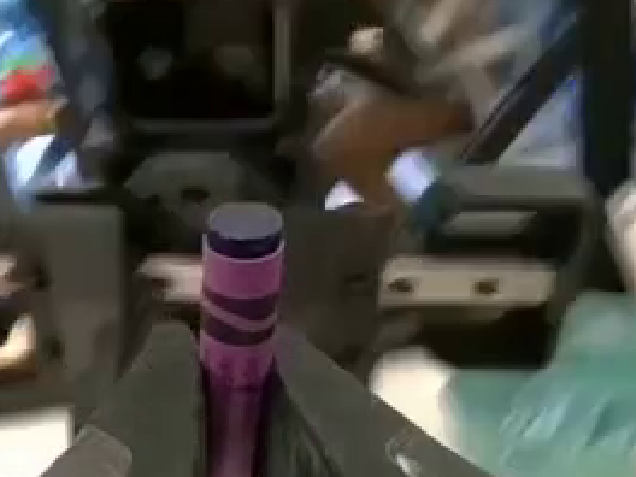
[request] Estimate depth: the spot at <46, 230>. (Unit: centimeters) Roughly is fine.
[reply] 20 cm
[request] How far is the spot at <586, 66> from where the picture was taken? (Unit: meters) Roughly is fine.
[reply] 0.59 m
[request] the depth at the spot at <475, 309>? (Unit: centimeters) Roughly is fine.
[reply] 23 cm
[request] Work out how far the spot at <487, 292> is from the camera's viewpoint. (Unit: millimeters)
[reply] 230 mm
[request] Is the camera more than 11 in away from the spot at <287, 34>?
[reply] no
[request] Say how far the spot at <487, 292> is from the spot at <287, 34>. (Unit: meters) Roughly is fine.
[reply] 0.09 m
